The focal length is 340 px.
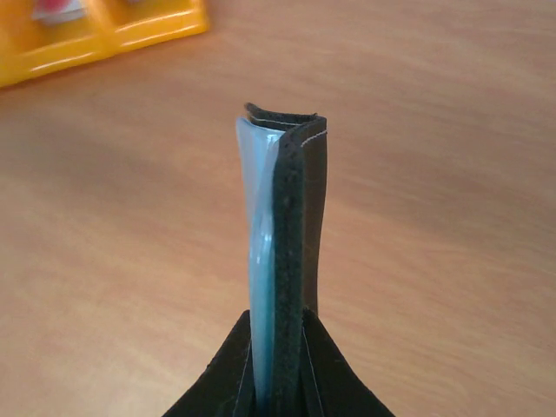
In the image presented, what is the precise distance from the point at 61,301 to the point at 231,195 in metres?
0.218

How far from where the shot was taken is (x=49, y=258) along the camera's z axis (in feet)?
1.255

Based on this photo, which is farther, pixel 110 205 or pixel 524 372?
pixel 110 205

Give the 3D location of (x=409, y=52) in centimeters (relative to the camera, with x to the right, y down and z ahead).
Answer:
(16.0, -18.3, 40.5)

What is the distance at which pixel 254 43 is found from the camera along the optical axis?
432 millimetres

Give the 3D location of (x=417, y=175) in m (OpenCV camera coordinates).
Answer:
(0.151, -0.033, 0.363)

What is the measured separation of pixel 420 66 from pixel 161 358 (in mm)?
430

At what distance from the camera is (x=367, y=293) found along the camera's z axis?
1.103ft

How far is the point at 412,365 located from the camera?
1.032 ft

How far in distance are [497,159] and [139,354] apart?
0.423m

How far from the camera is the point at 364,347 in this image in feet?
1.060

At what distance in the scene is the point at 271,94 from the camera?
0.410 meters

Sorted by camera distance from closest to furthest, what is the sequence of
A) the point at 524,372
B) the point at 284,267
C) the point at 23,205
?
the point at 284,267, the point at 524,372, the point at 23,205

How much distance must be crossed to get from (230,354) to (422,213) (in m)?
0.328

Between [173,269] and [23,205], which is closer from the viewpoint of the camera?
[173,269]

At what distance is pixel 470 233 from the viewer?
341 mm

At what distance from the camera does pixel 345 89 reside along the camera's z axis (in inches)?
15.77
